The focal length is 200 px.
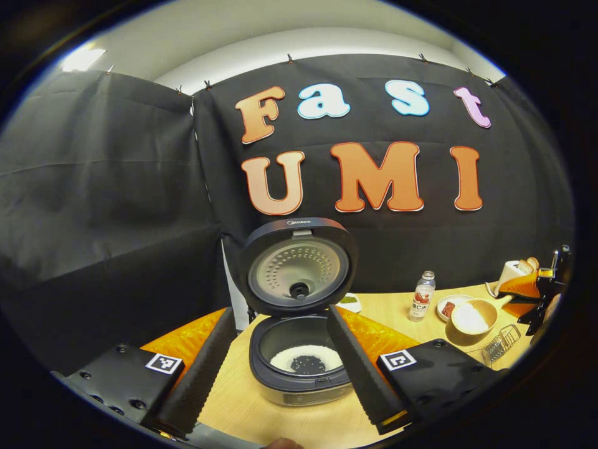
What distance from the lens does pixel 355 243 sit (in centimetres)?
35.8

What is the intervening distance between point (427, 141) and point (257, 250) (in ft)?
2.584

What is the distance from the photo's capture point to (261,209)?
3.160 ft

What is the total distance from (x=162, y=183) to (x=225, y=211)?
0.397m

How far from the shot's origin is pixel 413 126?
62.1 centimetres

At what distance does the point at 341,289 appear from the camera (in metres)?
0.423

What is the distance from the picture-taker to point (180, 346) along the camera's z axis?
0.241 ft

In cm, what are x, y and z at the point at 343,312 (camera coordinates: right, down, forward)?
(3.4, 7.2, 13.0)

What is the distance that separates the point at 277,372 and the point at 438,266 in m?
0.764

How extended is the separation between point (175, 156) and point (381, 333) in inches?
42.34

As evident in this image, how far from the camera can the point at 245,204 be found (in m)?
1.019

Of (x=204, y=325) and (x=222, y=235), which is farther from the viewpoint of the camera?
(x=222, y=235)

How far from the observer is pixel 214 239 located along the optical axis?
1.008 meters

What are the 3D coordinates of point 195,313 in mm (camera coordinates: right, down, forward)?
(-494, 506, 791)

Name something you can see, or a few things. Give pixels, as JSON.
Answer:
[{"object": "counter", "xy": [258, 408]}]

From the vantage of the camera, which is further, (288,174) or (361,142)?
(288,174)

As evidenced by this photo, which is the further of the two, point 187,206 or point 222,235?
point 222,235

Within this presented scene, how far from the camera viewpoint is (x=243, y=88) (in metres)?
0.835
